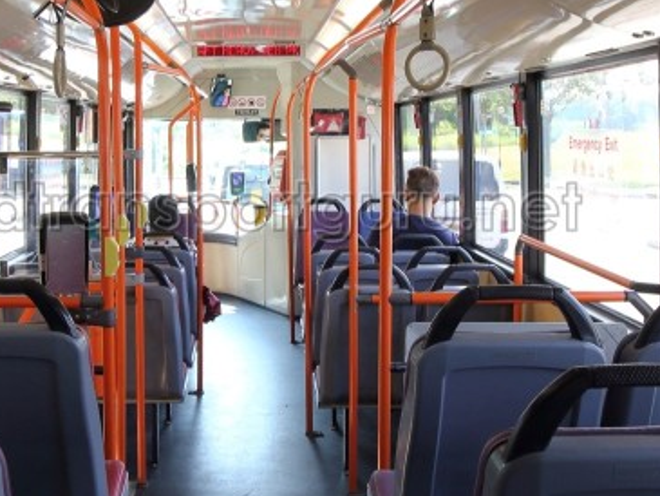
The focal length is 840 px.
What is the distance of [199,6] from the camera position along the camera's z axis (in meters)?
6.01

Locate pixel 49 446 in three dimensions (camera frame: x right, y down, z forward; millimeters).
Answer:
(-902, 627, 2615)

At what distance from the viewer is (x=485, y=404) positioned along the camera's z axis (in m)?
2.72

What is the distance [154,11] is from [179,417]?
2.96 meters

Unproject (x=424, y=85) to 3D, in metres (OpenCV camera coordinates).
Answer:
(0.29, -0.53, 2.76)

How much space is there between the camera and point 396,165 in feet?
32.6

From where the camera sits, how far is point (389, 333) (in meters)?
3.93

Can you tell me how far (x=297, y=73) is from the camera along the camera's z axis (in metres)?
9.86

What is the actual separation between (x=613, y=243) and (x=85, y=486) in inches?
165

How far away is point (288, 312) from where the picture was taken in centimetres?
912

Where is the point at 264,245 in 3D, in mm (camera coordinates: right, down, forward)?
(-843, -48, 10193)

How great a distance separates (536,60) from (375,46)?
2193 mm

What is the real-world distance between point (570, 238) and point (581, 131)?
2.87ft

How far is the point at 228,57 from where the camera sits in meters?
8.50

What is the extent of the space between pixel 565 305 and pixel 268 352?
18.0 ft

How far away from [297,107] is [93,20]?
20.6ft

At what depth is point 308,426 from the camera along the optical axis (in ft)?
18.2

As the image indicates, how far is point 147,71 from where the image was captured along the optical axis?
24.2ft
